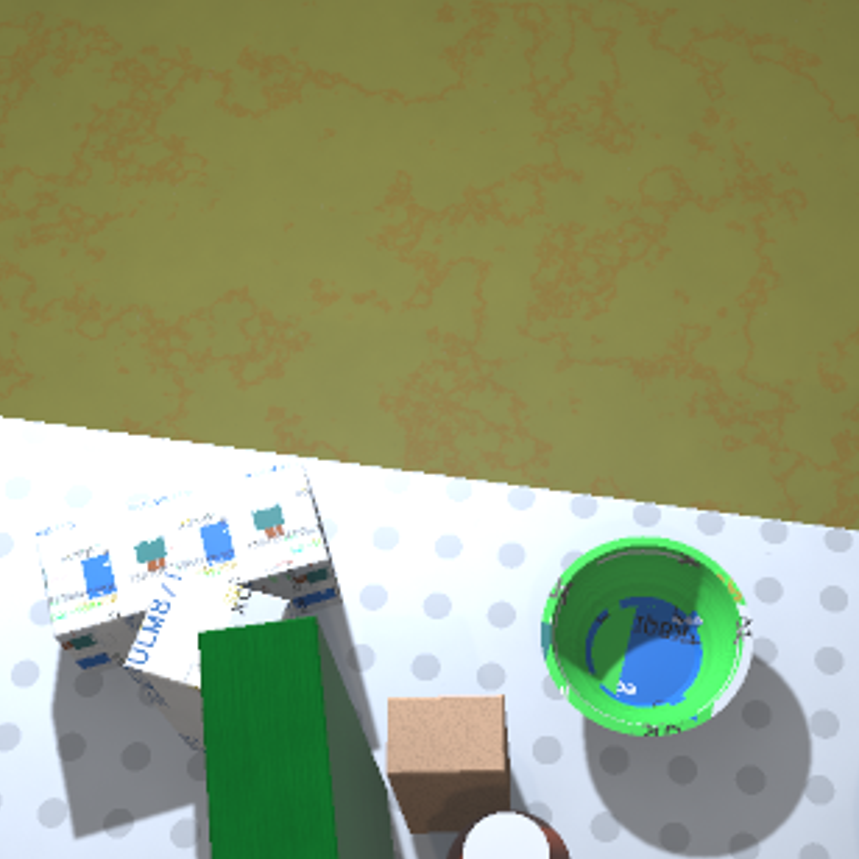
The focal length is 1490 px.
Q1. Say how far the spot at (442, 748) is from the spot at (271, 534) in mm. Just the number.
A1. 139

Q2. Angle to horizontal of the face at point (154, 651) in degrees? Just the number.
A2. 0

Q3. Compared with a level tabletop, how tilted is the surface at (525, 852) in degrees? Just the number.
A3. 0

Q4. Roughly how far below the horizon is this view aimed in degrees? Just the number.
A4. 62

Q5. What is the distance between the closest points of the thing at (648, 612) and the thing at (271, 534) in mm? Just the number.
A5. 90

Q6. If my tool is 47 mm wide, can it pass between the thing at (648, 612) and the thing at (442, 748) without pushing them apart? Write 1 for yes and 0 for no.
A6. 0

